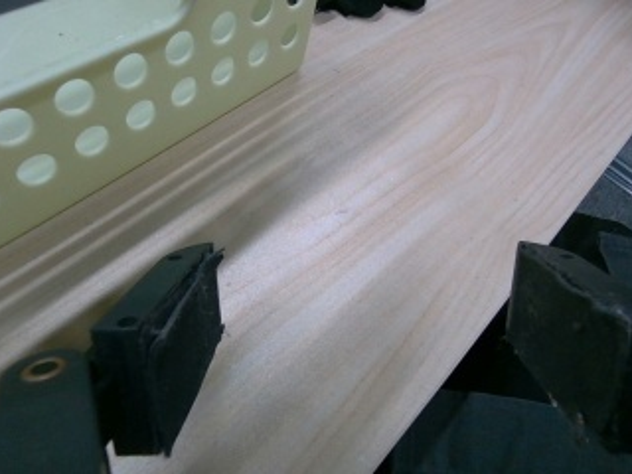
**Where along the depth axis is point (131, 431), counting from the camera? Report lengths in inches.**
2.6 inches

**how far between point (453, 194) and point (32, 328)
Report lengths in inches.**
5.4 inches

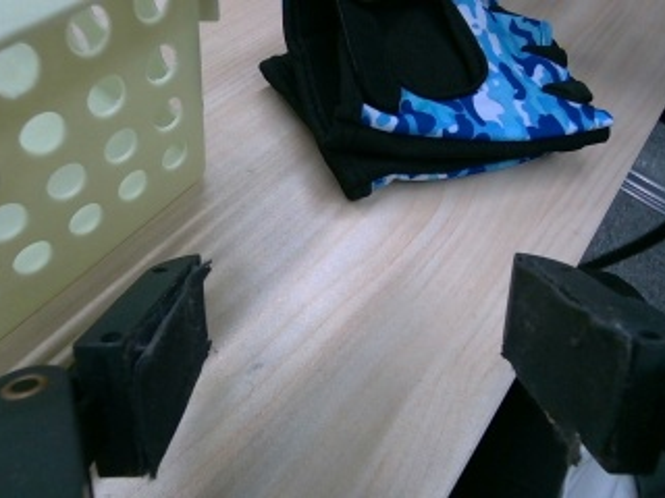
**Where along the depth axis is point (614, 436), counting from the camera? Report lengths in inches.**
2.6 inches

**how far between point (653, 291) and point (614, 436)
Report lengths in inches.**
40.1 inches

